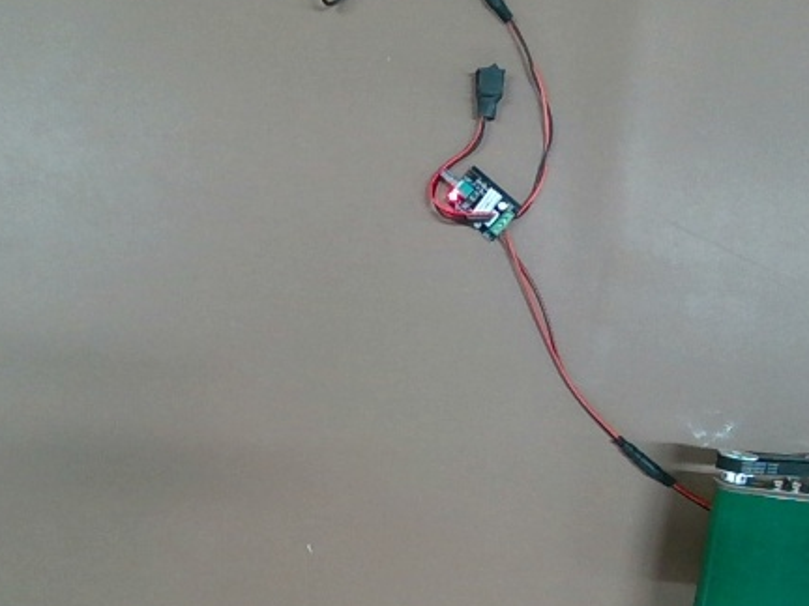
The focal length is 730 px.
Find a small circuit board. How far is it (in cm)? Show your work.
Location: (474, 193)
Endpoints: (458, 182), (507, 225)
Span in pixels = sqrt((507 - 458)^2 + (225 - 182)^2) = 65 px
True span ≈ 5.0 cm
Depth = focal length * true span / span in pixels = 730 * 5.0 / 65 = 56.2 cm
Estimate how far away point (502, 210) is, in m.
0.552
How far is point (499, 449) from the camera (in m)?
0.587
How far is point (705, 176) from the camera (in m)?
0.564
